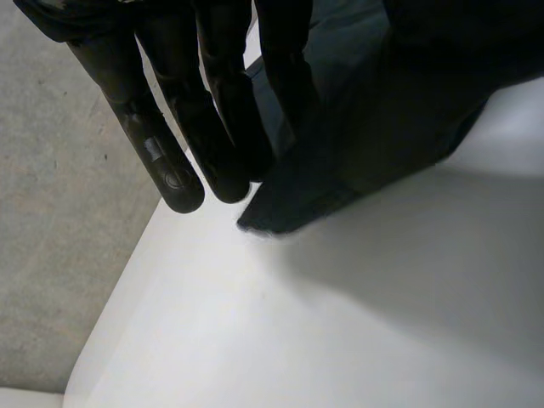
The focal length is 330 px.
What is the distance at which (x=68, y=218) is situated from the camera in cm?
48.2

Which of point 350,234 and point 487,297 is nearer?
point 487,297

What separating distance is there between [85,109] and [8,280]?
10.33 inches

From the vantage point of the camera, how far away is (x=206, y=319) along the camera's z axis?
245mm

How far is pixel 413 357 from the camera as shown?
119 millimetres

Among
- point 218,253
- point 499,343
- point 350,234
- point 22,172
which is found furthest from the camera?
point 22,172

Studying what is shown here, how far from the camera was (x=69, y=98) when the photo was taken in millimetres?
459

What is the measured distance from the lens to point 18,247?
0.459 metres

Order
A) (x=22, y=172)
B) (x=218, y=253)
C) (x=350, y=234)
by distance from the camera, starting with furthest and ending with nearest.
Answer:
(x=22, y=172) → (x=218, y=253) → (x=350, y=234)

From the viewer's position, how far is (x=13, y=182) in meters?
0.444

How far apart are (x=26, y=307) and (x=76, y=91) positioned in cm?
31.7

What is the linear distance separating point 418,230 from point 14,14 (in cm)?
54.0

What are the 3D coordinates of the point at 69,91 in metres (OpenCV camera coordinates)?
(-0.282, -0.160, 0.458)

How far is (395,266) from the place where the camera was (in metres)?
0.143

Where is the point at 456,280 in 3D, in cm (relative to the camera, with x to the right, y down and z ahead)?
(6.7, 2.7, 12.1)

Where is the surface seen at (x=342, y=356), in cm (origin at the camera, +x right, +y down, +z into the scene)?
(2.9, 6.4, 14.1)

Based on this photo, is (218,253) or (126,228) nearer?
(218,253)

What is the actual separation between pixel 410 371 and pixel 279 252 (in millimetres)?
109

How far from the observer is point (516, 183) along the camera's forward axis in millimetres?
120

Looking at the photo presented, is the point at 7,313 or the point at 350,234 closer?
the point at 350,234

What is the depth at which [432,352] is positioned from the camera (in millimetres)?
116

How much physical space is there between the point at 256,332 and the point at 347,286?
0.066 m
